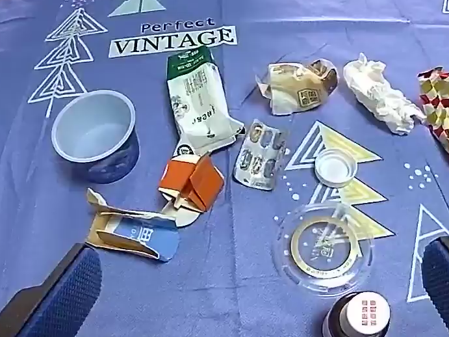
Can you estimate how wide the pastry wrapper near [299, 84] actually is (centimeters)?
5.3 centimeters

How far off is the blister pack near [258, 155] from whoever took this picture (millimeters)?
393 millimeters

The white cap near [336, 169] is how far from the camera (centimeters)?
38.4 centimeters

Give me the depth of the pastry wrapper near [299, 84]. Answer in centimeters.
40.5 centimeters

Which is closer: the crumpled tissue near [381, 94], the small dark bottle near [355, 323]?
the small dark bottle

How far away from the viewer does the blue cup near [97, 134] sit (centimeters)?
40.3 centimeters

